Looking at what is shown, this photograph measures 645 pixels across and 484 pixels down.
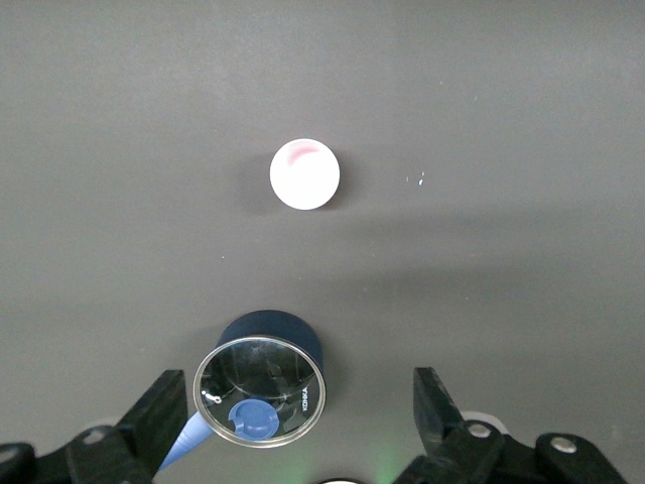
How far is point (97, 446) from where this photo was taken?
0.100m

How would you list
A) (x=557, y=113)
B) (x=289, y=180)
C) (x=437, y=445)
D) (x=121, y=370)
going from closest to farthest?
(x=437, y=445) → (x=289, y=180) → (x=557, y=113) → (x=121, y=370)

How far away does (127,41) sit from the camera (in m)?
0.462

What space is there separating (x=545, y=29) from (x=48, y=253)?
70.4cm

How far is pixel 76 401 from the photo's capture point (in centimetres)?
61.1

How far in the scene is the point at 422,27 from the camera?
0.458m

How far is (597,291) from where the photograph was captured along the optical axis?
0.559m

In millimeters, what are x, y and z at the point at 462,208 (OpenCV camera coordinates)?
(183, -51, 522)

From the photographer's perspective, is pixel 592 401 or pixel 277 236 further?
pixel 592 401

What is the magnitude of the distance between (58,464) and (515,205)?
542 mm

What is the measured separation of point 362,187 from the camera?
51.4cm

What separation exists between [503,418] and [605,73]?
20.24 inches

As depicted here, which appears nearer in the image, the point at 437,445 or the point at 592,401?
the point at 437,445

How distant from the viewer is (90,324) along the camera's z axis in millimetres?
571

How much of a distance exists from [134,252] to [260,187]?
0.659 feet

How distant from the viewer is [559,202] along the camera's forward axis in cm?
52.0

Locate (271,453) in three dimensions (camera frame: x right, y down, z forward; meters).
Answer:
(-0.090, 0.342, 0.642)

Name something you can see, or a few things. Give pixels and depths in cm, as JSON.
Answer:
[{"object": "saucepan", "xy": [264, 347], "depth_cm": 51.4}, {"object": "cup", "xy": [305, 173], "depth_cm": 45.5}]
